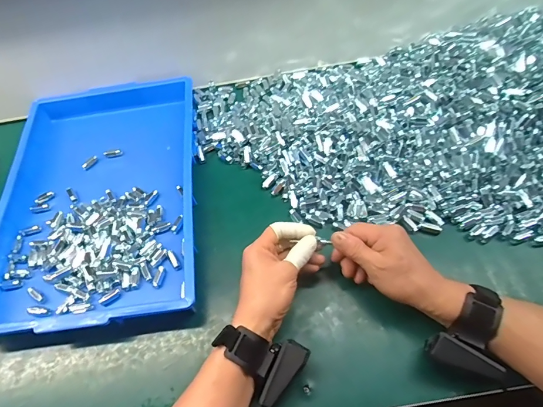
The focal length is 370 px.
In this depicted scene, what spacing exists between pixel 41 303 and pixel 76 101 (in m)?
0.38

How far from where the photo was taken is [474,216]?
51.4 centimetres

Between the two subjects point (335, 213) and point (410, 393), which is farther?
point (335, 213)

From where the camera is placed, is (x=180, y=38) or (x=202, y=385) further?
(x=180, y=38)

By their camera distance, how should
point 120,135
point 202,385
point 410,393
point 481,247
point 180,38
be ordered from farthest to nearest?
point 180,38
point 120,135
point 481,247
point 410,393
point 202,385

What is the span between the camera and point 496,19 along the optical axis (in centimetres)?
63.7

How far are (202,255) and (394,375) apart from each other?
0.906ft

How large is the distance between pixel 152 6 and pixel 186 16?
2.54 inches

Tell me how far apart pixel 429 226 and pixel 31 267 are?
55.3 centimetres

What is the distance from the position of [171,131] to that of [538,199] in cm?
54.9

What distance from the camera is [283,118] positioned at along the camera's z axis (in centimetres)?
59.1

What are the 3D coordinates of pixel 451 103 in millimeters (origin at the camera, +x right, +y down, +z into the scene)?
(260, -145, 554)

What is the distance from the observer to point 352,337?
0.44 meters

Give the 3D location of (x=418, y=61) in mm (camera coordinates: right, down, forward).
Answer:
(241, -234, 627)

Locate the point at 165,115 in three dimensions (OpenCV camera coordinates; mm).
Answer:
(-184, -152, 635)

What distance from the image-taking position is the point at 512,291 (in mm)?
471

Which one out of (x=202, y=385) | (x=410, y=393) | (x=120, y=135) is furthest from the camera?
(x=120, y=135)

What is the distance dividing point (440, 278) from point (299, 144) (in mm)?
267

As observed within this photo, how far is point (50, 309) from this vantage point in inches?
18.54

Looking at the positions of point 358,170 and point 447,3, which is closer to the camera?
point 358,170

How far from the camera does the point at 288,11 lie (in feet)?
2.28

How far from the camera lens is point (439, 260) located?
0.50 meters

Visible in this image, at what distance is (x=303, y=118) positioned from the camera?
58.9cm
